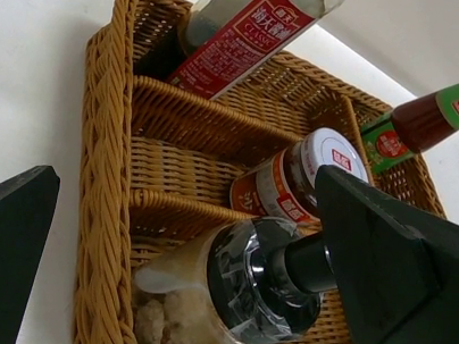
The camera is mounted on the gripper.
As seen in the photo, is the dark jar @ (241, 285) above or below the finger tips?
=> below
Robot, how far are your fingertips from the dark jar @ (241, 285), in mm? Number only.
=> 71
